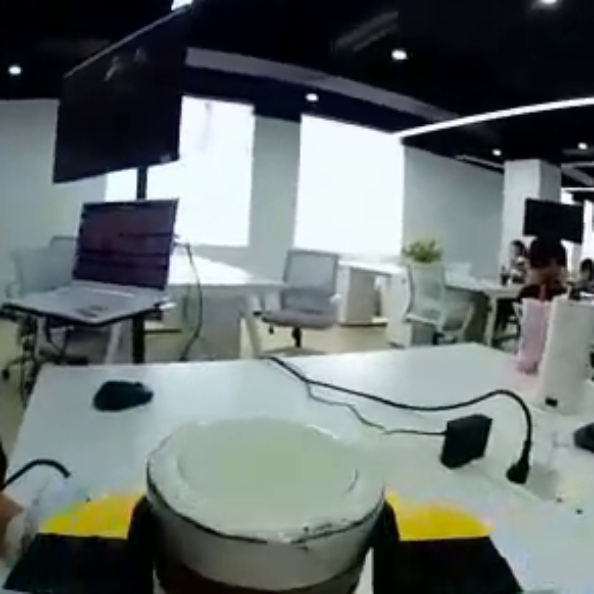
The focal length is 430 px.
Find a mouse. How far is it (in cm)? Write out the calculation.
Pixel: (115, 397)
Edges: (94, 396), (152, 396)
Size in the image = 152 - 94 = 58 px
Actual size ≈ 9.4 cm
Distance = focal length × actual size / size in the image = 430 × 9.4 / 58 = 69.7 cm
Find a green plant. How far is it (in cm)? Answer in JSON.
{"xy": [423, 250], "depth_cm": 390.6}
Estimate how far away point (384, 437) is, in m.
0.592
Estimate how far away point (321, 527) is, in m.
0.083
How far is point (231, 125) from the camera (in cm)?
463.4
